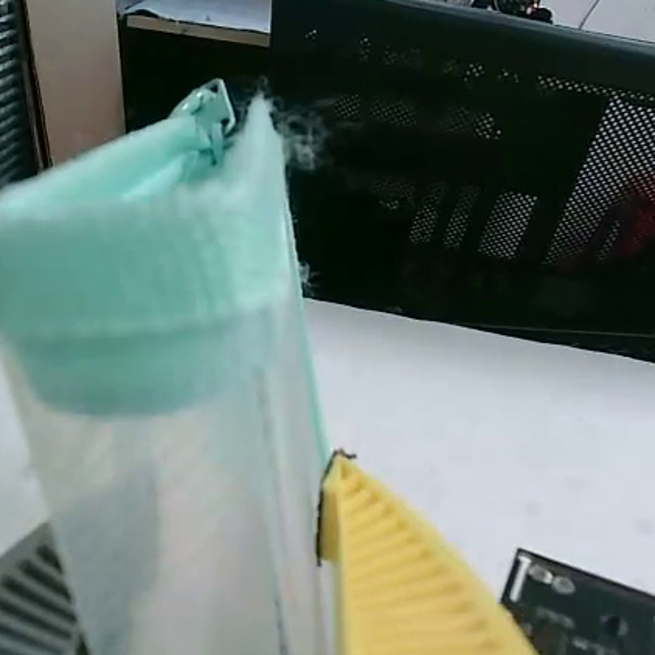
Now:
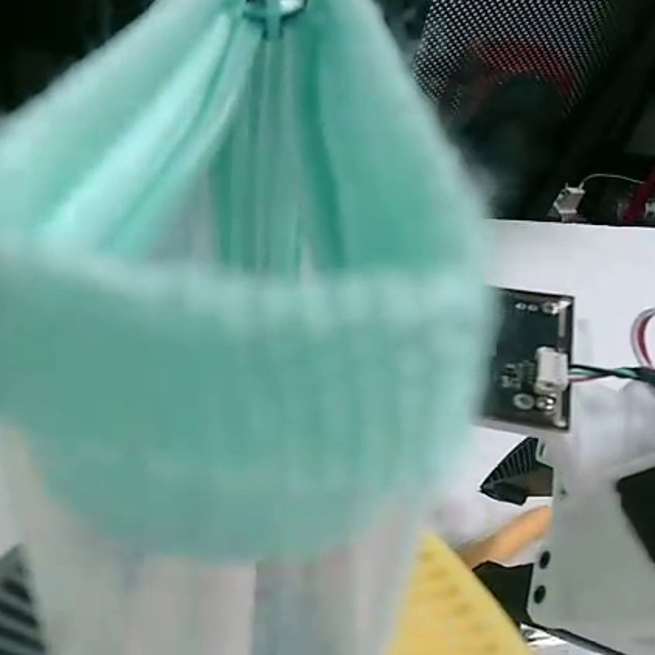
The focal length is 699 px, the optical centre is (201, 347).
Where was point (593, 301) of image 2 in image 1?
out of view
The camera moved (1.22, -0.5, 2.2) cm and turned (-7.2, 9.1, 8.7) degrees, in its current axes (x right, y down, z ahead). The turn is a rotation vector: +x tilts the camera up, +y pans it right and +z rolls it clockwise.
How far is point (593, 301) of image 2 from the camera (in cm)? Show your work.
Match in image 1: out of view, so can't triangulate
Estimated depth ≈ 39.3 cm
